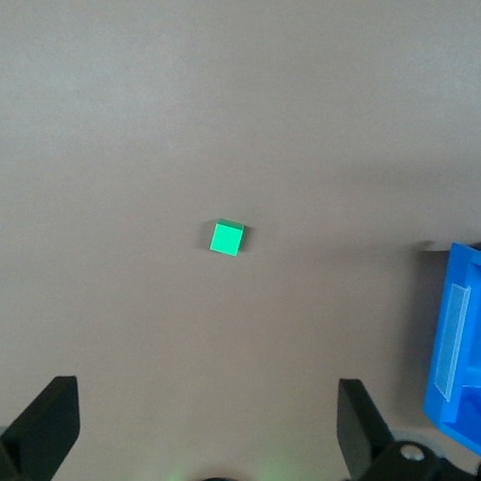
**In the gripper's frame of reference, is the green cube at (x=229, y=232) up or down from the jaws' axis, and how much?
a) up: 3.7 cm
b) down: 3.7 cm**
a

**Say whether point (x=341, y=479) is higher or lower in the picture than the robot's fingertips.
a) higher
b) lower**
b

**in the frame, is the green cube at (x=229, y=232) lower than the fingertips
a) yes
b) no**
b

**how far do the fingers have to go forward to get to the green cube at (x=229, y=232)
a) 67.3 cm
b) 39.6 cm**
b

